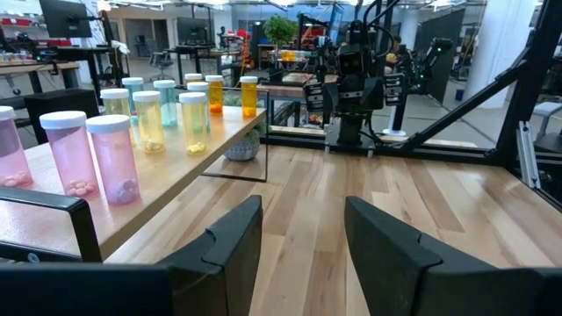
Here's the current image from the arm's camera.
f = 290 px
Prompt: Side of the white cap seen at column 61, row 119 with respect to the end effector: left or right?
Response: Going by the photo, left.

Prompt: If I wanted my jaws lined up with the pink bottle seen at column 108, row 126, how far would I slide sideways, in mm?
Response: 125mm to the left.

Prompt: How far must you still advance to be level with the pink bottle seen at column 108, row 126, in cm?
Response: About 8.5cm.

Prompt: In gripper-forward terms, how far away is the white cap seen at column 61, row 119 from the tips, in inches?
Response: That'd be 3.5in.

